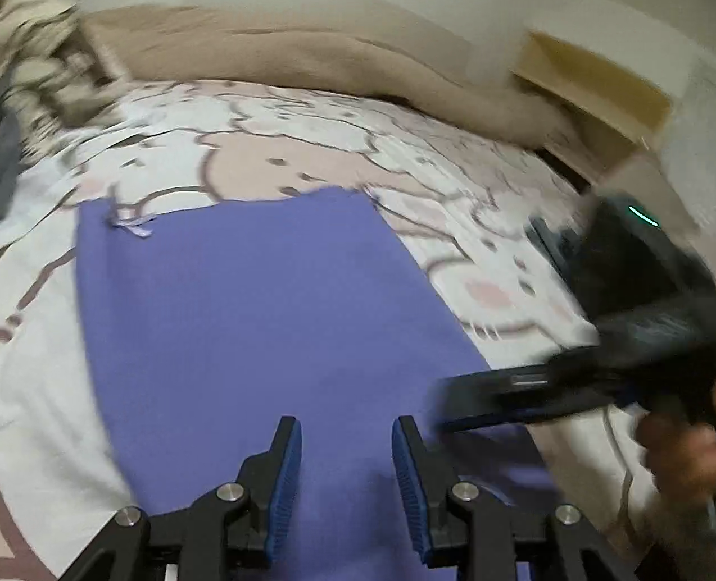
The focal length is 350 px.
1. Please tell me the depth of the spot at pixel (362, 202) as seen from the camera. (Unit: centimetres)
about 32.8 centimetres
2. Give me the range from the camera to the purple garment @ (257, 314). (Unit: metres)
about 0.203 metres
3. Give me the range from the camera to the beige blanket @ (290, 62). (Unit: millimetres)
about 774 millimetres
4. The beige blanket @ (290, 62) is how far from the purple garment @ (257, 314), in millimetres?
about 865 millimetres
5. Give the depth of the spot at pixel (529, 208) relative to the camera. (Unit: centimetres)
about 67.1 centimetres
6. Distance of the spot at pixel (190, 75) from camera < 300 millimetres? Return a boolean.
false
